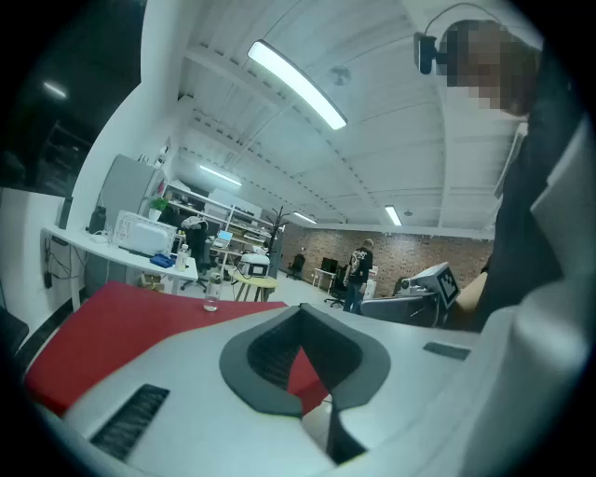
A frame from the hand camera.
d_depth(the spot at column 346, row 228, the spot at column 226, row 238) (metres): 1.93
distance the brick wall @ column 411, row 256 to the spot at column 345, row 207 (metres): 2.60
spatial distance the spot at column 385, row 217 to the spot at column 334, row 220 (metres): 2.15
